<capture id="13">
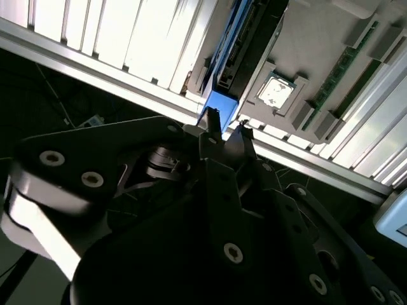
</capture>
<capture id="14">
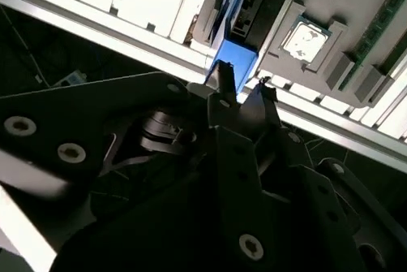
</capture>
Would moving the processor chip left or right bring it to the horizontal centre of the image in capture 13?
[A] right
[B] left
[B]

